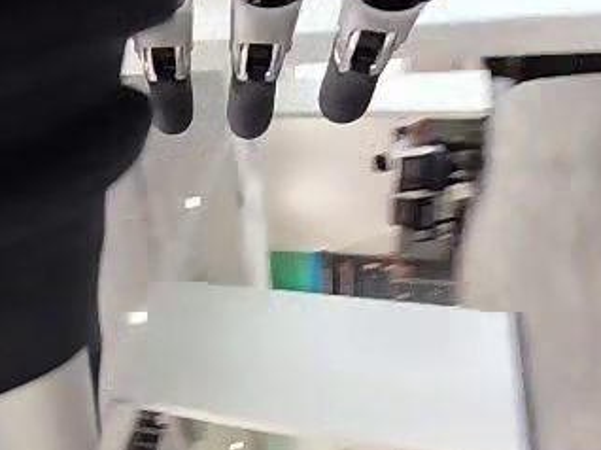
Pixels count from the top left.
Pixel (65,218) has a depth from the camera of 2.3 inches.
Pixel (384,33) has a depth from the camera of 5.5 inches.
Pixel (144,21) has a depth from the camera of 2.2 inches.
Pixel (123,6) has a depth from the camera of 2.0 inches.
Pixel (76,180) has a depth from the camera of 2.2 inches.
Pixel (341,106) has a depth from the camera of 7.0 inches.
